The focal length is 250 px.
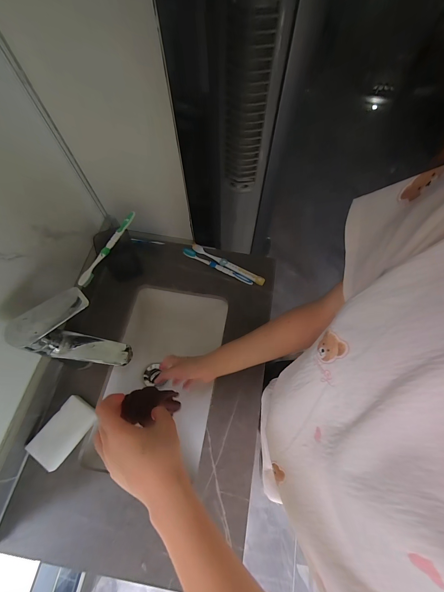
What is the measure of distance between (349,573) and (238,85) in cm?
92.2

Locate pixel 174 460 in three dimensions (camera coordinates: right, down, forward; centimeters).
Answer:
(-4.7, 16.5, 24.1)

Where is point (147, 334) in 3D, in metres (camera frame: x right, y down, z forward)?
(-0.185, 0.099, 0.620)

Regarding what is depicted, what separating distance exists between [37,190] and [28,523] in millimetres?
554

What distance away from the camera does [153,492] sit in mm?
224

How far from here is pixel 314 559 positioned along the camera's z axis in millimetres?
215

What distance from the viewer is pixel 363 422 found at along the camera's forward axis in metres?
0.179

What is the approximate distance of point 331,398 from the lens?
22.3 cm

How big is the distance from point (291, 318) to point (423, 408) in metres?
0.237

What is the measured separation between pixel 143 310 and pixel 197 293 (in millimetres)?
151

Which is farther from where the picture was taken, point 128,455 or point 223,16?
point 223,16

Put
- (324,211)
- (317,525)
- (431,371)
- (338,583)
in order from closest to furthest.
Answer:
(431,371) < (338,583) < (317,525) < (324,211)

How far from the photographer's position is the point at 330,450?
0.683 feet

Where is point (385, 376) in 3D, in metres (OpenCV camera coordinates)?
(0.124, 0.062, 0.182)

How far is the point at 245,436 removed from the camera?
16.88 inches

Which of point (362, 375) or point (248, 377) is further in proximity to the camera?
point (248, 377)

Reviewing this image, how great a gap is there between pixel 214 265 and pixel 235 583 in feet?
1.597

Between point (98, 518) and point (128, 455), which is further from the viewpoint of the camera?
point (98, 518)

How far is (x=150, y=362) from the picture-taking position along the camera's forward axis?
0.619 m

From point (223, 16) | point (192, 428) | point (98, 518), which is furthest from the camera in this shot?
point (223, 16)

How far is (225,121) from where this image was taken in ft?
2.502

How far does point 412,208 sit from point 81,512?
1.986ft

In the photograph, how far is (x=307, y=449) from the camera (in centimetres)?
26.2
